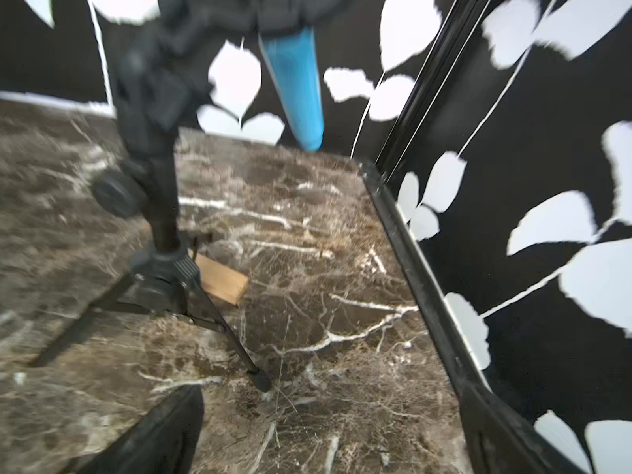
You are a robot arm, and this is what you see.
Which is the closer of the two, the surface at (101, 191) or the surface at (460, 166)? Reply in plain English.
The surface at (101, 191) is nearer.
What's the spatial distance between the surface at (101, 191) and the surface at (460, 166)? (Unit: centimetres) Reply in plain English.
About 43.7 cm apart.
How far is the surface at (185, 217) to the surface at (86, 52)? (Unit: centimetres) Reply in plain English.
Roughly 25.4 cm.
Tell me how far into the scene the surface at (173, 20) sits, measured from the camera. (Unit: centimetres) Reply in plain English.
10.8 cm.
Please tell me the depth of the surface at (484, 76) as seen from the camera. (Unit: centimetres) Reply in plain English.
37.4 cm, roughly.
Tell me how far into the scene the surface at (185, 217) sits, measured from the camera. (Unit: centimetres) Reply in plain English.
The surface at (185, 217) sits about 31.4 cm away.
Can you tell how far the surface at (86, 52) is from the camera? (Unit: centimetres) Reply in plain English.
36.3 cm.
